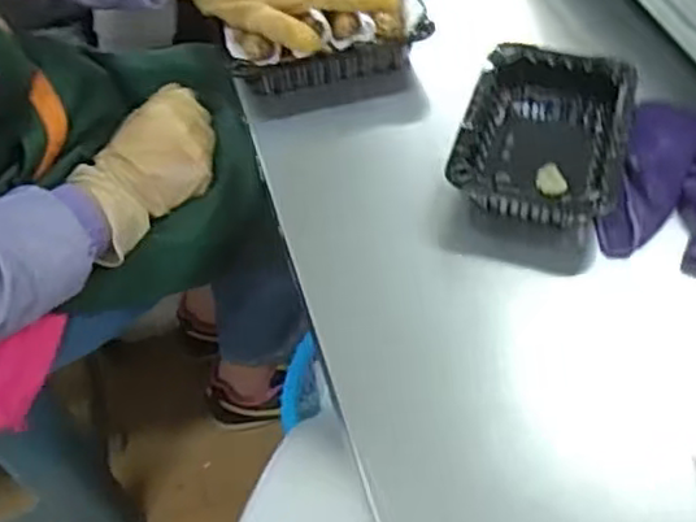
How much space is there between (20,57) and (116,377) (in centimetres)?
48.5

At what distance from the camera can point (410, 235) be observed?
0.631 metres

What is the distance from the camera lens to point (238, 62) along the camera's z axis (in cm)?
68.4

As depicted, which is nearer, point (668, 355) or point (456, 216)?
point (668, 355)

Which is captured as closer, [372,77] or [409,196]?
[409,196]

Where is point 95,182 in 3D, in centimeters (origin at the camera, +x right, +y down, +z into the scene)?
(-19.5, -6.1, 65.2)

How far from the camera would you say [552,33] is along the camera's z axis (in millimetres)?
835

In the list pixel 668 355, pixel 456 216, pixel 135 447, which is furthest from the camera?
pixel 135 447

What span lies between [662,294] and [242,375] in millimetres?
582

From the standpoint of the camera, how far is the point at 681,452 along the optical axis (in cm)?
50.1

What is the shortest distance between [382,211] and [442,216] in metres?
0.049

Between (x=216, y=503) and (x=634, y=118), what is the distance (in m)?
0.677

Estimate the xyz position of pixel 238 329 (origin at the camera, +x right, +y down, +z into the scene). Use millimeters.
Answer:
(-125, 78, 958)

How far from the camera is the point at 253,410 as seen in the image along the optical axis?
1.047 metres

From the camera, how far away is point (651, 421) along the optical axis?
1.702 ft

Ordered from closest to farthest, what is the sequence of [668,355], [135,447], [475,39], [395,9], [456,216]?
[668,355], [456,216], [395,9], [475,39], [135,447]

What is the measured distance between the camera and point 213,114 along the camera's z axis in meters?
0.737

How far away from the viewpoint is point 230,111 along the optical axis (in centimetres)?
75.0

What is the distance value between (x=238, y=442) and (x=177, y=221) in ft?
1.403

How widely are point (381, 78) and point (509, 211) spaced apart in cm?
19.0

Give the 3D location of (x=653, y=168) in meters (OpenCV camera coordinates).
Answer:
(0.235, -0.071, 0.625)

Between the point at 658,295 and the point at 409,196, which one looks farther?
the point at 409,196

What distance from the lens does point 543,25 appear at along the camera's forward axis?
84.1 cm
